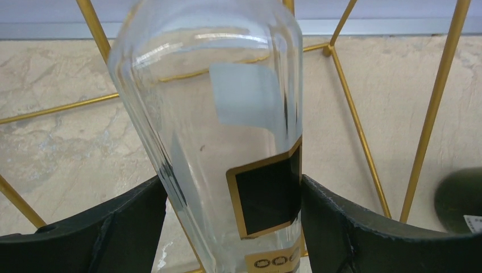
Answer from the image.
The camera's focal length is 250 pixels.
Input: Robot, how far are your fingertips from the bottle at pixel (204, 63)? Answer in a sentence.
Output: Distance from the claw tips to the bottle at pixel (204, 63) is estimated at 0.084 m.
